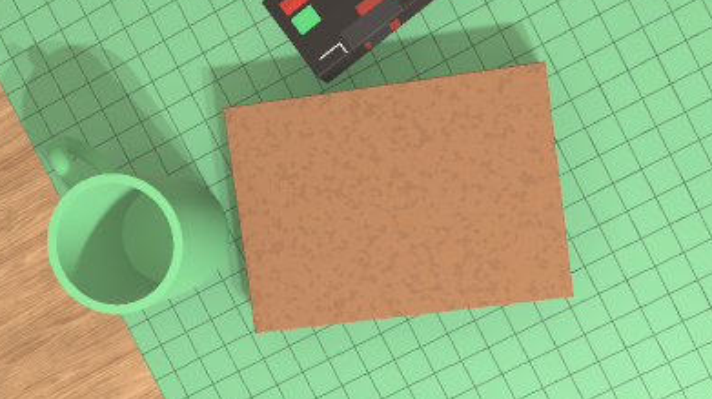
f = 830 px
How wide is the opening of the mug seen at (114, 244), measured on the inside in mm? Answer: 62
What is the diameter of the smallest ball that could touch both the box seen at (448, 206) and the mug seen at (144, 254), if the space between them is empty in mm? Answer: 14
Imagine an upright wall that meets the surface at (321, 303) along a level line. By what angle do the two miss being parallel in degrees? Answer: 90
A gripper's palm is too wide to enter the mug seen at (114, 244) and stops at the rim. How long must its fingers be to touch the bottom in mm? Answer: 74
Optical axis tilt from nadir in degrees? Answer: 9
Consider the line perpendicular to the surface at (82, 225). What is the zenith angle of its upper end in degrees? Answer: 90
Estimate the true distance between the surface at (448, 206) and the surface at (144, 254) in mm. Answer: 187
